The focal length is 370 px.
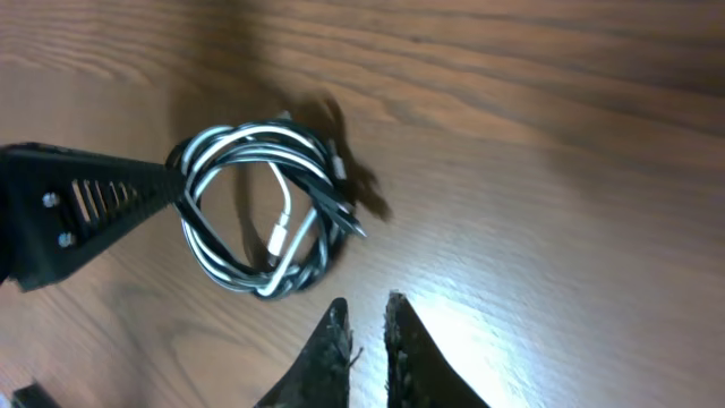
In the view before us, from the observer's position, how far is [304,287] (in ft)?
0.767

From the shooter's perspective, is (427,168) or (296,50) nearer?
(427,168)

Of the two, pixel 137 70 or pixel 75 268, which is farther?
pixel 137 70

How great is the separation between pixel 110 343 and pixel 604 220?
17.15 inches

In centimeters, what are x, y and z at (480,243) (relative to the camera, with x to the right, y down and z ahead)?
(6.3, 2.1, 19.2)

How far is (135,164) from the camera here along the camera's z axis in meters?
0.200

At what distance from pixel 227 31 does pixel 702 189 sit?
302mm

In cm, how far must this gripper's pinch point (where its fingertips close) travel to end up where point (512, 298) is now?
11.9

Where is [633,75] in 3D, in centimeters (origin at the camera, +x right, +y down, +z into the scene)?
(12.1, -5.6, 16.0)

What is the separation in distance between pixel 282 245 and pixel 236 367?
110 millimetres

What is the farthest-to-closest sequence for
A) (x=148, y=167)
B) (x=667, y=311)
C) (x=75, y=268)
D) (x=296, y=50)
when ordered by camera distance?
(x=296, y=50) > (x=148, y=167) > (x=75, y=268) > (x=667, y=311)

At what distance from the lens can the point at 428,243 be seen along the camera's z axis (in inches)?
8.08

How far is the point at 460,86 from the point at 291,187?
12.5 centimetres

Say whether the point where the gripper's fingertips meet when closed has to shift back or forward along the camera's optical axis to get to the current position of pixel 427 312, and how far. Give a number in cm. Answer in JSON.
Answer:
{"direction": "forward", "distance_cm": 11.1}

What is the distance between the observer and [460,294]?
0.646ft

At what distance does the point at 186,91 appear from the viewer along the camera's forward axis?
0.995 ft

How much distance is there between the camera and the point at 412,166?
0.686ft

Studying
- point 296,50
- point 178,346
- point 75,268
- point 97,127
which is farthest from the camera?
point 97,127

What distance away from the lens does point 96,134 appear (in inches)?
14.59

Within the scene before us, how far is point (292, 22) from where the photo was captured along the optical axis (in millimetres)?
249

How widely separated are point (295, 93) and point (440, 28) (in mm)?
102

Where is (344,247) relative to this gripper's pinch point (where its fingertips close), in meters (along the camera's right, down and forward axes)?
(-0.009, -0.007, 0.136)

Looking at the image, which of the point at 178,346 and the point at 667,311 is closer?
the point at 667,311

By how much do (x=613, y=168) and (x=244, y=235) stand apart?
23.1 cm

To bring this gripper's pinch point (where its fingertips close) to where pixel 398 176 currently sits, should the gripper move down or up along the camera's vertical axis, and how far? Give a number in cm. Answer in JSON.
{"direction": "up", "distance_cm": 5.0}

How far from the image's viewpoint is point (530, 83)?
0.590ft

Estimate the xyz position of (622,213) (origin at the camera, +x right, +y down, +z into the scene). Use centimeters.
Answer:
(11.8, 0.5, 16.3)
